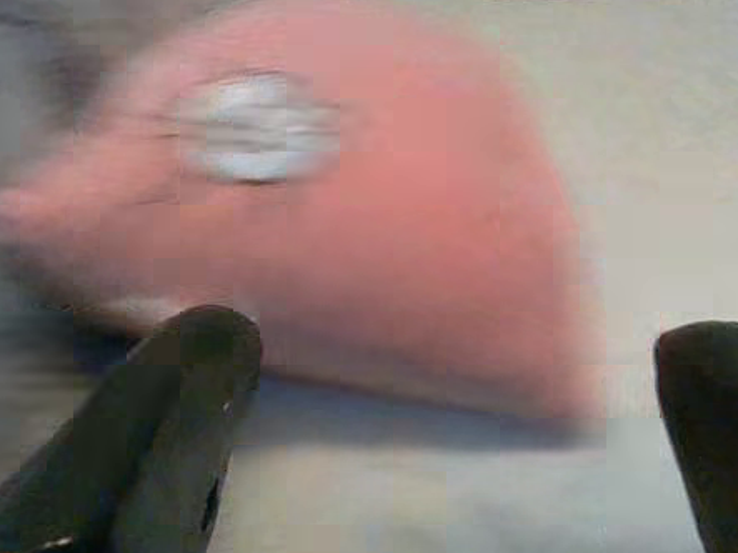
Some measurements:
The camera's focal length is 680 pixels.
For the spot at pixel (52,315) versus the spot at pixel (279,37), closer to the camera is the spot at pixel (52,315).
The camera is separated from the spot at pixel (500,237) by 308 mm.
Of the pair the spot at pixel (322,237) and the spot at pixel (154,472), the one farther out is the spot at pixel (322,237).
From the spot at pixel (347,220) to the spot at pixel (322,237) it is 13 mm.
